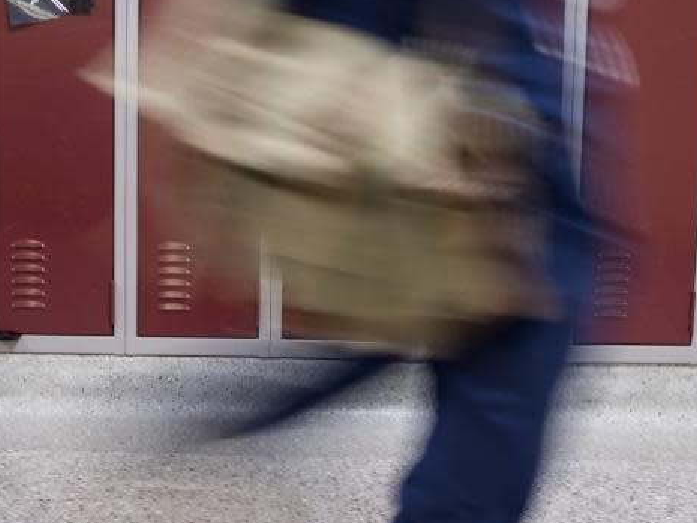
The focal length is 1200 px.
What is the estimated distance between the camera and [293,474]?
2.75 m

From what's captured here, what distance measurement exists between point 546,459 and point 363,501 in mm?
1006

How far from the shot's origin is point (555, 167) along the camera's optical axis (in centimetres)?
150

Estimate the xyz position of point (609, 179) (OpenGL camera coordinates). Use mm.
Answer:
(331, 105, -1563)

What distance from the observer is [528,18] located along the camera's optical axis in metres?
1.49

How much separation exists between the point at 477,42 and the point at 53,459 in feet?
5.84

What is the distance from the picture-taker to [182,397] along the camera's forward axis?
3.37 m

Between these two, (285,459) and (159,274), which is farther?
(159,274)

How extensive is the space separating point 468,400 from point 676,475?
4.74 feet

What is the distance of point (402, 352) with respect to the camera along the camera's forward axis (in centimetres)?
143

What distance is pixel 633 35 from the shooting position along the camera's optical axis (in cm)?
345

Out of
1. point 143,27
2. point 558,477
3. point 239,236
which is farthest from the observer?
point 143,27

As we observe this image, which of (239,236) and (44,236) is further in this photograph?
(44,236)

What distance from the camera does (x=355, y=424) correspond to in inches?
126

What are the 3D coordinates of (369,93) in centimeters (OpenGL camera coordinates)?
(2, 18, -133)

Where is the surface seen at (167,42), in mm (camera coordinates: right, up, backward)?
(-207, 250, -1366)

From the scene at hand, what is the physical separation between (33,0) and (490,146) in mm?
2226

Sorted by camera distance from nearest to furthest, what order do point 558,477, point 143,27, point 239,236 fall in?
1. point 239,236
2. point 558,477
3. point 143,27

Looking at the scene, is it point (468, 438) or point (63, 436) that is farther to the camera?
point (63, 436)

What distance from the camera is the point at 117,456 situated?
112 inches

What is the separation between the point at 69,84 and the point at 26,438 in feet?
3.30

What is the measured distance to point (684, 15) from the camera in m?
3.45

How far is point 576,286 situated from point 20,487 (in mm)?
1519
